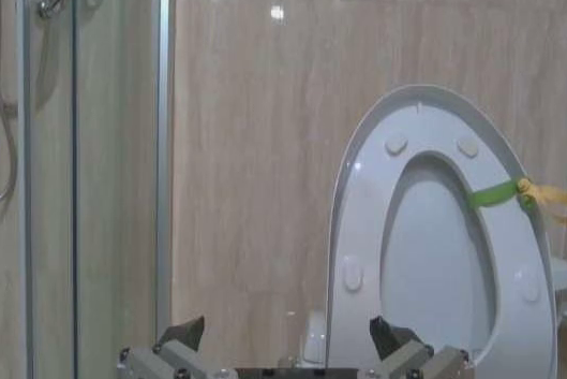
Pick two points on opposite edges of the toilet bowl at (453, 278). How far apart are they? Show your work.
True size ≈ 38.4 cm
Opposite edges: (328, 278), (551, 278)
Size in the image = 551 − 328 = 223 px
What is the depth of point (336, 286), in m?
0.61
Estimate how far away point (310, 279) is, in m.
0.98
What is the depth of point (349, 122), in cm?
96.2
